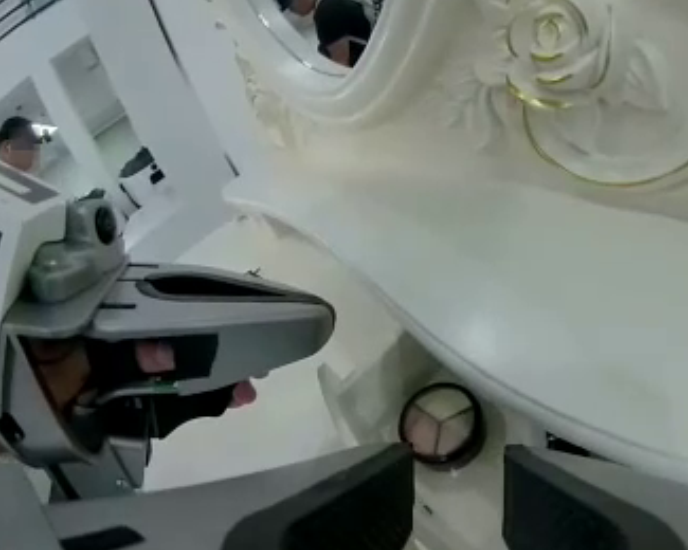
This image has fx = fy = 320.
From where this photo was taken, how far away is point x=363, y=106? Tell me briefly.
Roughly 28.2 cm from the viewpoint.
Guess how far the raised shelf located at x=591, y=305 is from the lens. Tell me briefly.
Somewhere near 10.5 cm.
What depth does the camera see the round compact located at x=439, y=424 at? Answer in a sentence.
The round compact located at x=439, y=424 sits about 16.0 cm away.
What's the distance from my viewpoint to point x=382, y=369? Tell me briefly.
Close to 17.2 cm.
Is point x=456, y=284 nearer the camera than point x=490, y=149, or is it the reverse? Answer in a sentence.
The nearer one is point x=456, y=284.
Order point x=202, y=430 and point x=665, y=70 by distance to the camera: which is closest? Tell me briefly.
Looks like point x=665, y=70.
